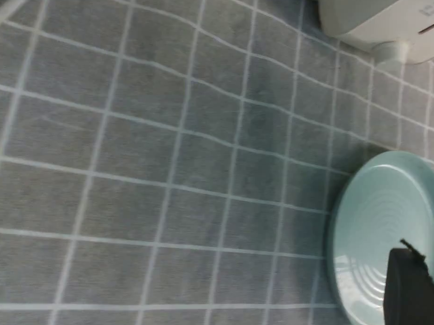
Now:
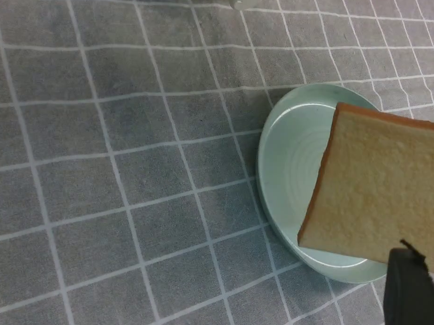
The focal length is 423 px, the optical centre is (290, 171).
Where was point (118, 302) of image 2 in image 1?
[192, 272]
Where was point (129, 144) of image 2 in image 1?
[251, 144]
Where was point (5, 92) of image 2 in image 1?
[185, 64]
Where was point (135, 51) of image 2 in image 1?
[285, 71]
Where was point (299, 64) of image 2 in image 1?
[399, 130]
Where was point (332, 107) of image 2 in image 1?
[412, 179]
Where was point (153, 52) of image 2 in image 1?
[297, 77]
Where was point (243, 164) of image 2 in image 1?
[324, 198]
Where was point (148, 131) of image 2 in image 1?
[268, 139]
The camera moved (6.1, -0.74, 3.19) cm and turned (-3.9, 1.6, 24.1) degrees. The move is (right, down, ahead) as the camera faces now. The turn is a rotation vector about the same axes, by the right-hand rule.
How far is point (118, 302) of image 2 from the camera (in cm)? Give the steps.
Match in image 1: (192, 272)
Lens distortion: small
Without the rotation = (192, 272) rotated by (3.9, -1.6, -24.1) degrees = (225, 276)
Shift in x = 225 − 118 = 107 px
Pixels from centre = 225 − 290 = -65 px
Depth = (focal length × move right − pixels from centre × move ahead) ÷ shift = (423 × 6.1 − (-65) × 3.19) ÷ 107 = (2580.3 − (-207.35)) ÷ 107 = 2787.65 ÷ 107 = 26.1 cm
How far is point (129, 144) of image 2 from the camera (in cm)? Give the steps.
Match in image 1: (251, 144)
Lens distortion: small
Without the rotation = (251, 144) rotated by (3.9, -1.6, -24.1) degrees = (225, 137)
Shift in x = 225 − 129 = 96 px
Pixels from centre = 225 − 290 = -65 px
Depth = (focal length × move right − pixels from centre × move ahead) ÷ shift = (423 × 6.1 − (-65) × 3.19) ÷ 96 = (2580.3 − (-207.35)) ÷ 96 = 2787.65 ÷ 96 = 29.0 cm
